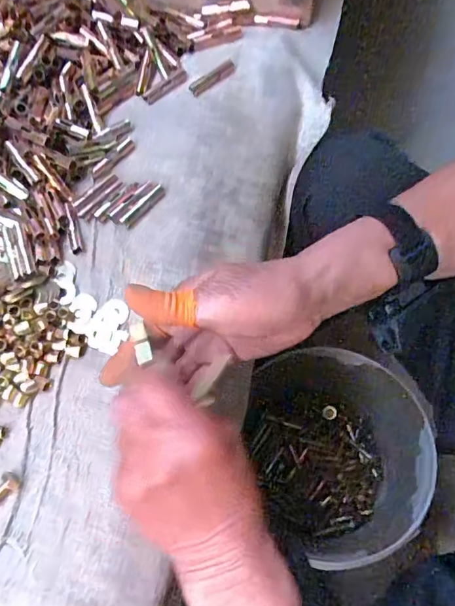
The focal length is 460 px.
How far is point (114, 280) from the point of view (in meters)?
0.371

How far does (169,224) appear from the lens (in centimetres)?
39.1

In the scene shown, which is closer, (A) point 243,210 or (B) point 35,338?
(B) point 35,338

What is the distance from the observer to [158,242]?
386 mm

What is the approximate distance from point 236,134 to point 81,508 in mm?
340

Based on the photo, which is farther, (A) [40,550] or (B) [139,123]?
(B) [139,123]

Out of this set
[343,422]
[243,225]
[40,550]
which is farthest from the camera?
[343,422]

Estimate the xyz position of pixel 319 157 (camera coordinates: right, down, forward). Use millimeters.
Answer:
(87, -140, 458)

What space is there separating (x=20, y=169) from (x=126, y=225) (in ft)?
0.326

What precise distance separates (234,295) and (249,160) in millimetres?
199

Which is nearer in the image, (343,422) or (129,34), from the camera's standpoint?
(129,34)

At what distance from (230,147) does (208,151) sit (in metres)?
0.021

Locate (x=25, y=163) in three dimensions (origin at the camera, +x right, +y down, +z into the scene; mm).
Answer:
(-168, -115, 380)

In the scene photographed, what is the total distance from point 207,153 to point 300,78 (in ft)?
0.383

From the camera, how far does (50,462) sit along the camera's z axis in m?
0.314

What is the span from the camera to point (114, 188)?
0.393m

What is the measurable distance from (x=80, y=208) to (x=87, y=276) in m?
0.061

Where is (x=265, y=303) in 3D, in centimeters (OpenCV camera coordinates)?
(2.2, 0.1, 27.7)

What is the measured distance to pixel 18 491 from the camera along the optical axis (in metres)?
0.308

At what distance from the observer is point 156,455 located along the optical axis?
0.777ft

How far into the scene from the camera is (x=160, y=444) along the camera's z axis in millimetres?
238

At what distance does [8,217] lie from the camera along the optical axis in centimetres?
38.3

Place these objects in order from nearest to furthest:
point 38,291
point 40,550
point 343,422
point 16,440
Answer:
point 40,550 < point 16,440 < point 38,291 < point 343,422
